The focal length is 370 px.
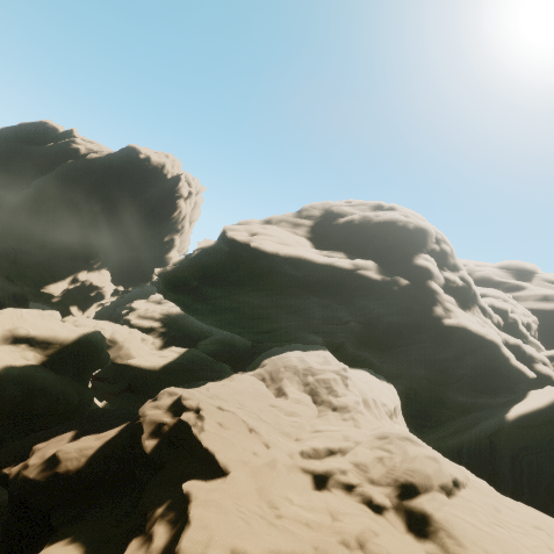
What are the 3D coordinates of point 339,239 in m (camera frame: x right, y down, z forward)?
(5.44, -3.21, 32.77)

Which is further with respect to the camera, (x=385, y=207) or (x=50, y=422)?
(x=385, y=207)

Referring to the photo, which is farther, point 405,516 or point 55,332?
point 55,332

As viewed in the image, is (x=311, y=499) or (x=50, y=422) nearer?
(x=311, y=499)

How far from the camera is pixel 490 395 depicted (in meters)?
34.9

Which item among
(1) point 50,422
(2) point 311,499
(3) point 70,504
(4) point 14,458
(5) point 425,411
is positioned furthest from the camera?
(5) point 425,411

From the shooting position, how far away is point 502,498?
40.8 ft

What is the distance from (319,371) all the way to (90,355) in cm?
1896

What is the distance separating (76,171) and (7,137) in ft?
75.0

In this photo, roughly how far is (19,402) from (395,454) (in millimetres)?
20881

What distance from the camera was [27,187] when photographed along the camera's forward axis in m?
53.7

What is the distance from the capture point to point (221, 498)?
9.15m

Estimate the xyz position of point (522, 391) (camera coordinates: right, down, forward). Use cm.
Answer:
(2307, 1090, 3567)

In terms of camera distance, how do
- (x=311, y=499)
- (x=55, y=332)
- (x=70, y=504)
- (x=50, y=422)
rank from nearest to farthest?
(x=311, y=499), (x=70, y=504), (x=50, y=422), (x=55, y=332)

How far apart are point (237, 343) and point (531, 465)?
24.3 metres

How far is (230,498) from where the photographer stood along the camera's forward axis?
365 inches

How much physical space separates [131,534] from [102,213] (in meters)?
48.1

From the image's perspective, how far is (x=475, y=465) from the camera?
1083 inches

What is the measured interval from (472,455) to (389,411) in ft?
48.3

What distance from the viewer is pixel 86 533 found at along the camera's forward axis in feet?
31.5

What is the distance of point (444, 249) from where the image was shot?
37.7 m

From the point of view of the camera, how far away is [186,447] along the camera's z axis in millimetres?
11723

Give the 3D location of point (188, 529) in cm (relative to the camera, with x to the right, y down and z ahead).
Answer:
(-197, 562, 812)
